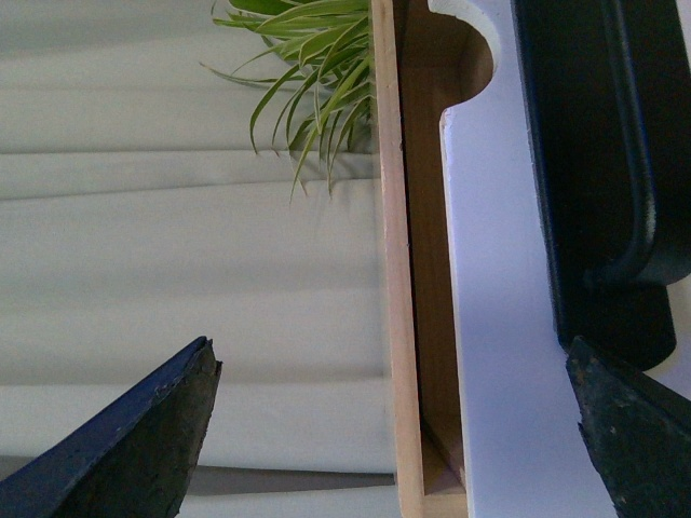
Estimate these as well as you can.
Looking down the gripper's axis, the fingertips are behind the drawer at (486,301) by 2.0 cm.
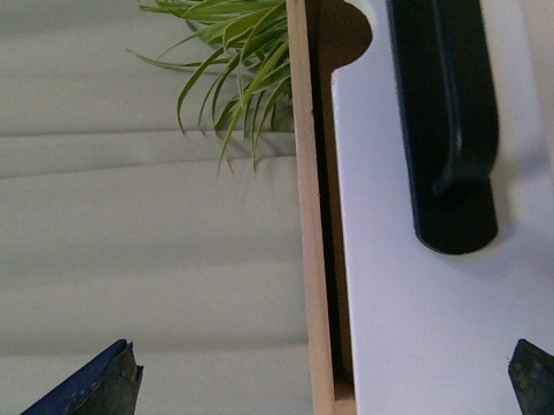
Looking down the gripper's axis, the fingertips are behind the drawer at (446,326) by 4.8 cm.
